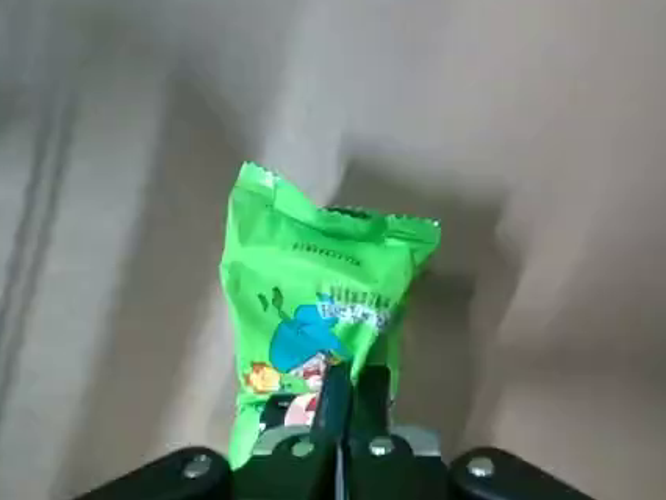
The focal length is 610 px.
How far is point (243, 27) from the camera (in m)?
0.19
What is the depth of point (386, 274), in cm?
14.4
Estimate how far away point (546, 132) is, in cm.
15.8
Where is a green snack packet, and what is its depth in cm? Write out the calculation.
Pixel: (316, 280)
Edges: (230, 311), (398, 360)
Apparent size = √((398 - 230)² + (360 - 311)²) = 175 px
Actual size ≈ 4.4 cm
Distance = focal length × actual size / apparent size = 610 × 4.4 / 175 = 15.3 cm
